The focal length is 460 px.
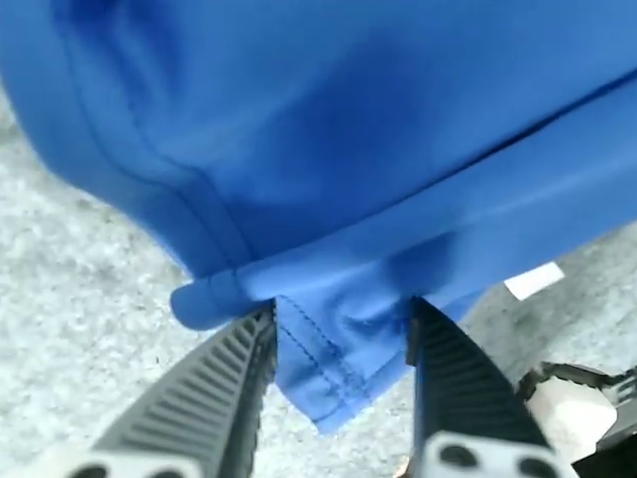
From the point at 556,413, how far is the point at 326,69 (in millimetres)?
201

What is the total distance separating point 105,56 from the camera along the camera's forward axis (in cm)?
8.6

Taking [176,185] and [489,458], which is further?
[176,185]

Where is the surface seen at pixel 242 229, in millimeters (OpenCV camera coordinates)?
(-20, -2, 119)

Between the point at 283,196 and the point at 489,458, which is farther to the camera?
the point at 283,196

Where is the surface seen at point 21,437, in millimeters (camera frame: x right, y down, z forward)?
(-94, 63, 145)

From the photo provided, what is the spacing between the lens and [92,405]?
0.145m

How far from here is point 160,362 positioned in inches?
5.60

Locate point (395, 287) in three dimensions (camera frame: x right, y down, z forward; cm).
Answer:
(2.2, 1.4, 13.5)

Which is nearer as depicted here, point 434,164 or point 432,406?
point 432,406

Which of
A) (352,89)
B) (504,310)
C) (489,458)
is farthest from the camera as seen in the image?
(504,310)

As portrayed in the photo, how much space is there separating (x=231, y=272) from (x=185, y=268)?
0.012 m

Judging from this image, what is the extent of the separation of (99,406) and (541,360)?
0.186 m

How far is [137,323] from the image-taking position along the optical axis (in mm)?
130

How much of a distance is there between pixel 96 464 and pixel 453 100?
4.12 inches

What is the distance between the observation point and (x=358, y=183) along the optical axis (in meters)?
0.119

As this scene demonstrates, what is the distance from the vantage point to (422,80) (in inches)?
4.26

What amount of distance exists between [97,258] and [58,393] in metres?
0.055

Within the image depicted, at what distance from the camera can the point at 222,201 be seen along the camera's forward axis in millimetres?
114

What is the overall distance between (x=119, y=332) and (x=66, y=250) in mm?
33

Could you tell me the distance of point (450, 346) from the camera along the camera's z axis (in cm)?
10.6

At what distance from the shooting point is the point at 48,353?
127mm

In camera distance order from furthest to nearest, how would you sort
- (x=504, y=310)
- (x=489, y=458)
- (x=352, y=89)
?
(x=504, y=310) → (x=352, y=89) → (x=489, y=458)
